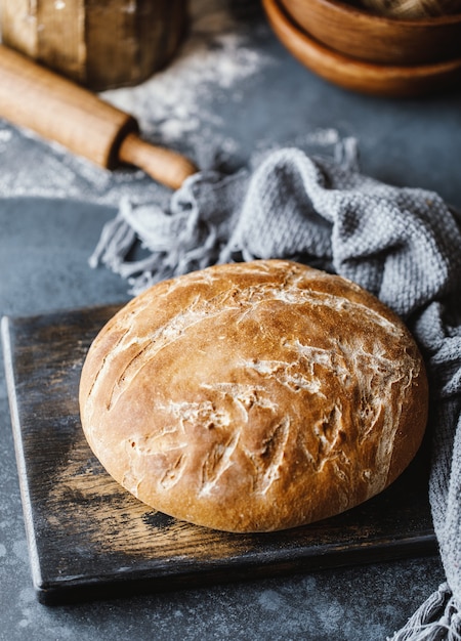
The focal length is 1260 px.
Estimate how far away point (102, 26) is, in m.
1.182
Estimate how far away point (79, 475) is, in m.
0.911
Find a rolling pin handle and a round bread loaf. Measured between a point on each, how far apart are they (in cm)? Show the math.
Rolling pin handle: pixel (156, 161), depth ≈ 113.5 cm
Round bread loaf: pixel (255, 395), depth ≈ 86.8 cm
Gap across the image ≈ 21.3 cm
Depth gap = 113.5 − 86.8 = 26.7 cm
Total distance = √(gap across the image² + depth gap²) = √(21.3² + 26.7²) = 34.2 cm
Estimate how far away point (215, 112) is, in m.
1.243
